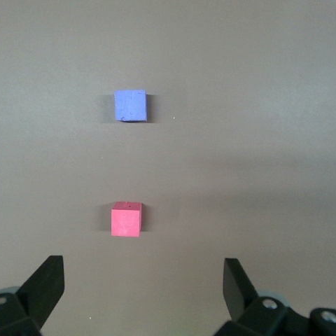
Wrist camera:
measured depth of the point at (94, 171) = 0.613 meters
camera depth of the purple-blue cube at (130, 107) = 0.539 meters
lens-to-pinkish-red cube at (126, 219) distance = 0.572 meters
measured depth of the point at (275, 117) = 0.609 meters
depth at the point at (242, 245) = 0.649 meters
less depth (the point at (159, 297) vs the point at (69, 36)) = the point at (69, 36)
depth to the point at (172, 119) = 0.602 meters
